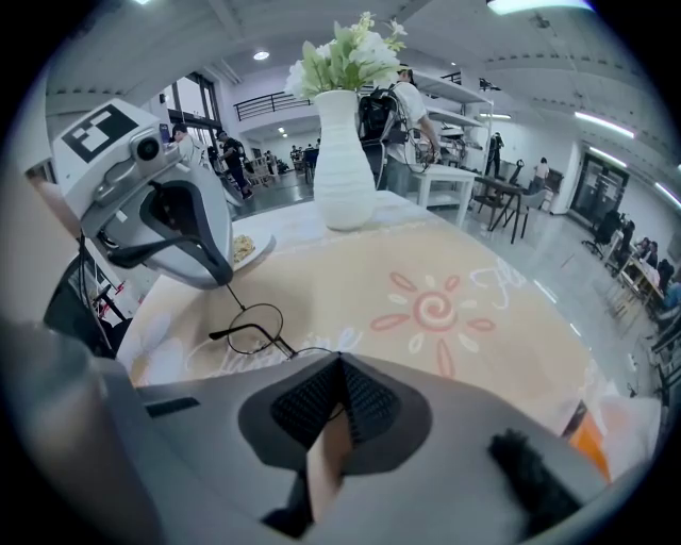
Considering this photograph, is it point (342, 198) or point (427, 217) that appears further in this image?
point (427, 217)

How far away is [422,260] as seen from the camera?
0.189m

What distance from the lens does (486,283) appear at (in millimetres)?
148

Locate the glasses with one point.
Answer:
(282, 346)

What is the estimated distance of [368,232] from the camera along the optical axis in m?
0.254

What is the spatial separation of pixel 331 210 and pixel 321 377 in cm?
22.8

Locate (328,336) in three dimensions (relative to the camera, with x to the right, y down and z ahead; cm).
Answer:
(-1.3, 5.3, 12.9)

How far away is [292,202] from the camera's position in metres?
2.672

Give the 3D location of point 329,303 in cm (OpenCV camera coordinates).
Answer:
(-1.5, 3.0, 15.5)

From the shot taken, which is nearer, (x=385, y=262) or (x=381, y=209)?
(x=385, y=262)

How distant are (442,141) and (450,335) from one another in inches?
107.06

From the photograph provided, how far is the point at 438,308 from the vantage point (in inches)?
5.35

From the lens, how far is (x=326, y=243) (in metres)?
0.243

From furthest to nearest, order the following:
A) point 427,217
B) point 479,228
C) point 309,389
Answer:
point 479,228, point 427,217, point 309,389

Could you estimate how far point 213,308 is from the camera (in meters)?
0.163

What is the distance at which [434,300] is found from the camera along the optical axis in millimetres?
143

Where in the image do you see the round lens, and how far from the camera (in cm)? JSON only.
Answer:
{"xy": [255, 328], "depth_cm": 13.9}

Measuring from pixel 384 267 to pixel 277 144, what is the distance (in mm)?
5365

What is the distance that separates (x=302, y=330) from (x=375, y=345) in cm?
6.4
